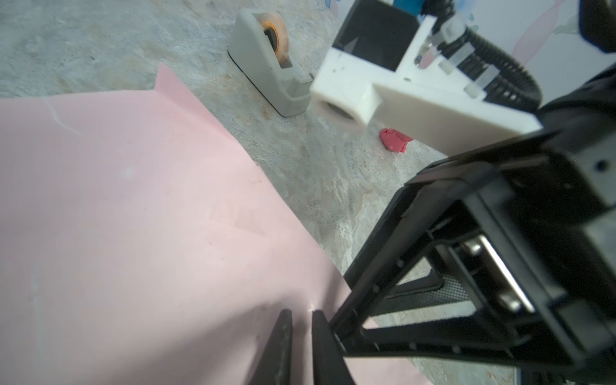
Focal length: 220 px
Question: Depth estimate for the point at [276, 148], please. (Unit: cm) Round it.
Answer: Maybe 24 centimetres.

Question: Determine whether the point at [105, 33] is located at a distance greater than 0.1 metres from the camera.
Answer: Yep

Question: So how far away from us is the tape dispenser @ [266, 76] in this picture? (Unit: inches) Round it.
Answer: The camera is 10 inches from the tape dispenser @ [266, 76].

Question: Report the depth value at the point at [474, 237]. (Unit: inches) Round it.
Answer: The camera is 3 inches from the point at [474, 237].

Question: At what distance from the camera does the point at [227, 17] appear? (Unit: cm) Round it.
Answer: Roughly 31 centimetres.

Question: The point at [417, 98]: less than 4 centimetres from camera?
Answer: Nope

